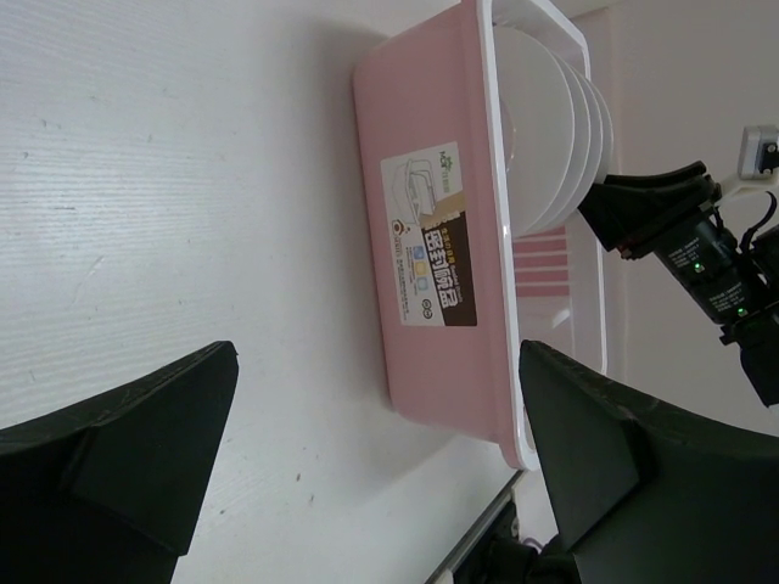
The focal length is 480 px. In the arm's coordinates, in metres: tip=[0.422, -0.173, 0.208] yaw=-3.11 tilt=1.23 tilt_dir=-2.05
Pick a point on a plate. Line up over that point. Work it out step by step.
Plate: pixel (537, 110)
Where the gripper would land: (102, 346)
Gap right in the picture ≈ 0.230 m
Gap up in the picture ≈ 0.175 m
Picture right, in the arm's axes = (cos(yaw), sin(yaw)) = (cos(-3.11), sin(-3.11)) = (-1.000, -0.032)
Picture up, in the arm's axes = (-sin(yaw), cos(yaw)) = (0.032, -1.000)
Move = gap right × picture right + gap up × picture up = 0.230 × (-1.000, -0.032) + 0.175 × (0.032, -1.000) = (-0.224, -0.182) m
New position = tip + move = (0.422, -0.173) + (-0.224, -0.182) = (0.198, -0.355) m
Length of the move = √((-0.224)² + (-0.182)²) = 0.289 m
Lined up before moving (within 0.02 m)? 0.289 ≥ 0.02, so no
